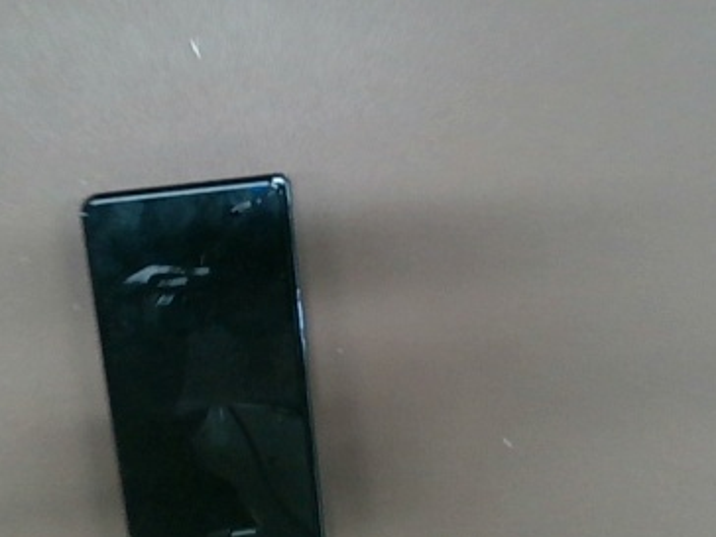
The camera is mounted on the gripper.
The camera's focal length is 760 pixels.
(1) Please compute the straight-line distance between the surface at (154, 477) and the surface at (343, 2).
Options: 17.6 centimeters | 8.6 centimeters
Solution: 17.6 centimeters
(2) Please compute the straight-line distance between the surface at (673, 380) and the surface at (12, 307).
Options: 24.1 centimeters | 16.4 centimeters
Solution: 24.1 centimeters
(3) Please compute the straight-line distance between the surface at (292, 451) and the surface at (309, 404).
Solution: 1.8 centimeters
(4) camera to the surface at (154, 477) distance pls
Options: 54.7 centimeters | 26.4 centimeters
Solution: 26.4 centimeters
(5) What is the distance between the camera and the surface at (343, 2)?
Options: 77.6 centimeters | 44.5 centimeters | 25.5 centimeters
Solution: 25.5 centimeters
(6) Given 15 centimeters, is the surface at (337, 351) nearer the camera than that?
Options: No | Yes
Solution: No
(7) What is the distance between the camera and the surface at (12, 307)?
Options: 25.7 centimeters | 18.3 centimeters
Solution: 25.7 centimeters
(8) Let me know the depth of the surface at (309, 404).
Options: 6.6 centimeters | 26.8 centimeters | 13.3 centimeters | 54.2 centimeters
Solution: 26.8 centimeters
